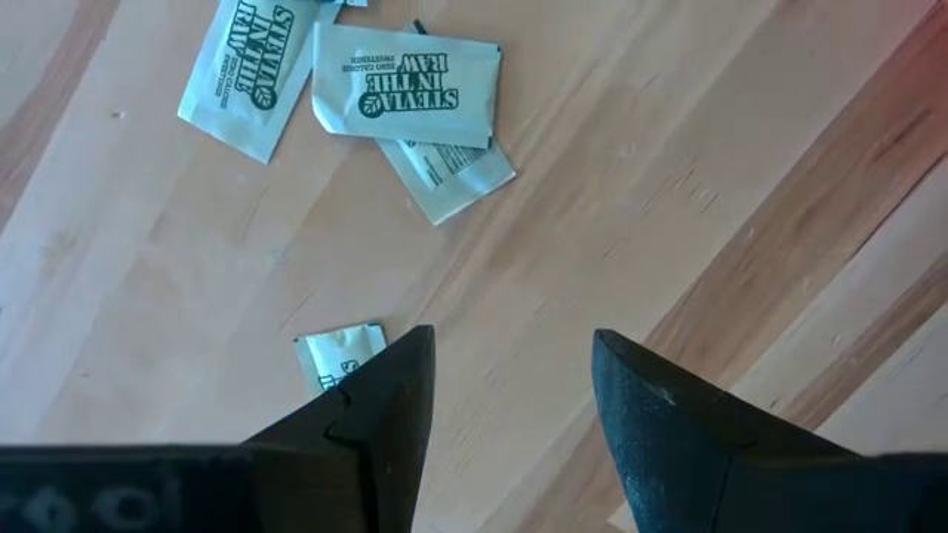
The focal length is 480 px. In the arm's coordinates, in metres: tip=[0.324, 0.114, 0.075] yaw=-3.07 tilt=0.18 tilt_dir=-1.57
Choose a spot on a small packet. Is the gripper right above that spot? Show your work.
Small packet: at (338, 356)
Spot straight below the gripper: (502, 286)
Offset right in the picture ≈ -0.065 m
Offset up in the picture ≈ -0.028 m
Picture right, in the arm's axes = (cos(yaw), sin(yaw)) = (cos(-3.07), sin(-3.07)) = (-0.997, -0.072)
Picture up, in the arm's axes = (-sin(yaw), cos(yaw)) = (0.072, -0.997)
Move = offset right × picture right + offset up × picture up = -0.065 × (-0.997, -0.072) + (-0.028) × (0.072, -0.997) = (0.063, 0.033) m
New position = tip + move = (0.324, 0.114) + (0.063, 0.033) = (0.387, 0.147) m
Length of the move = √(0.063² + 0.033²) = 0.071 m
Lined up (within 0.02 m)? 0.071 ≥ 0.02, so no
